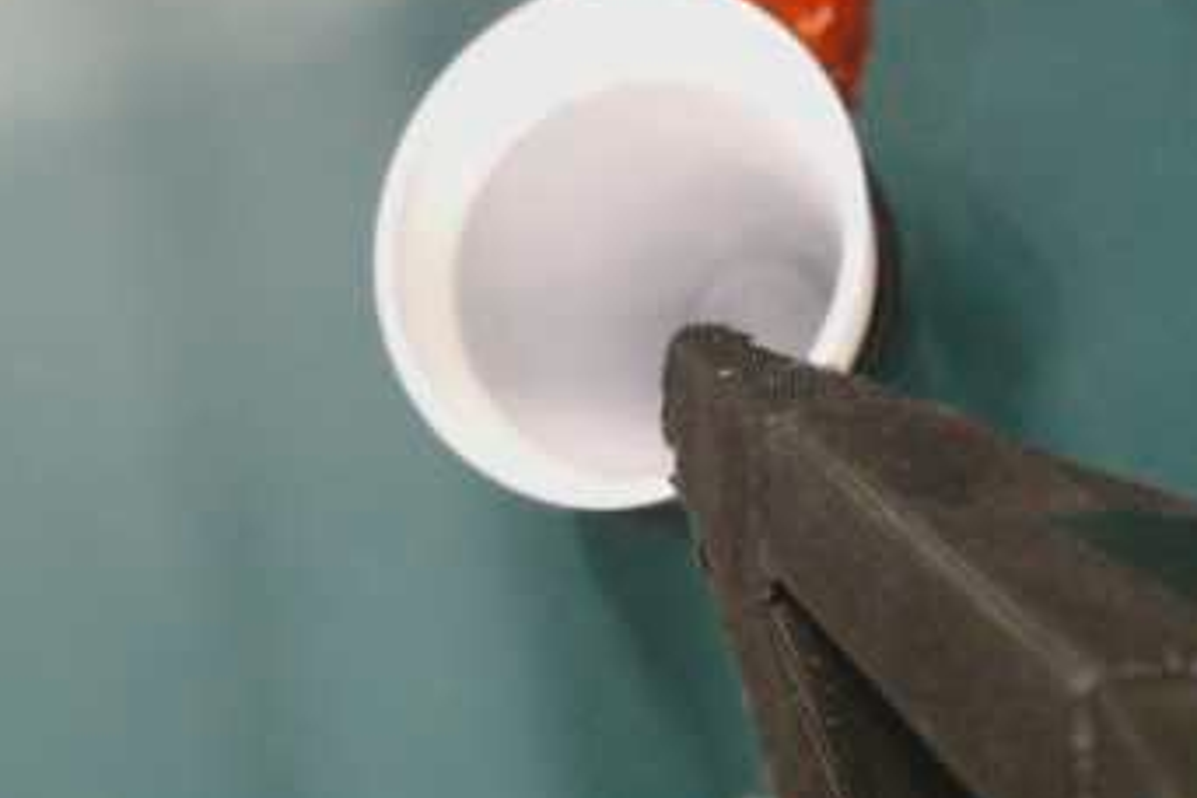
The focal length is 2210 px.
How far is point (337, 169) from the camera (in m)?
0.44
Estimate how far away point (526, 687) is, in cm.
41.0
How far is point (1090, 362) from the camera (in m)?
0.40
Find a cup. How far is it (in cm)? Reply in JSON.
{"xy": [631, 162], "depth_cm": 38.2}
